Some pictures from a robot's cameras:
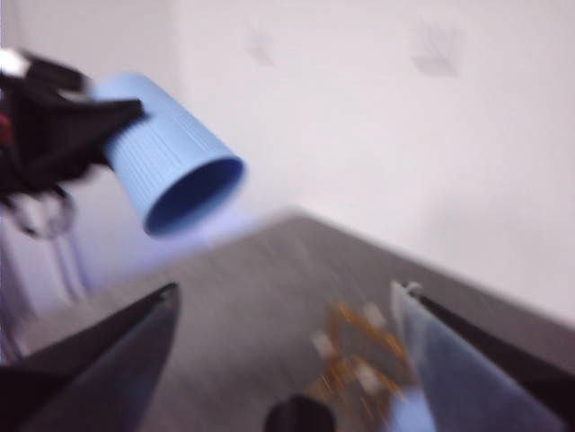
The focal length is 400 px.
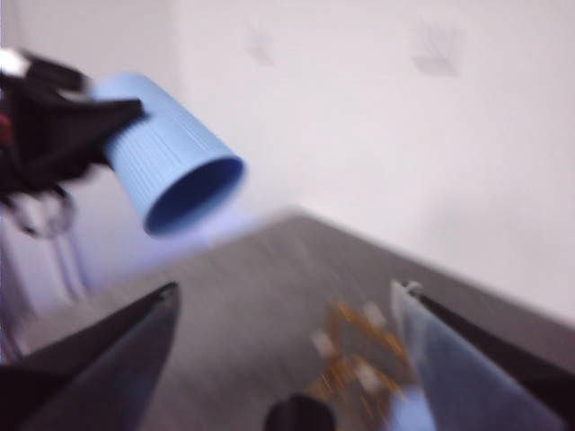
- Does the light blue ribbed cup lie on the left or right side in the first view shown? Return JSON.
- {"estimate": "left"}
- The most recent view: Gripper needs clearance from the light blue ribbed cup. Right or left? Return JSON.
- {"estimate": "right"}
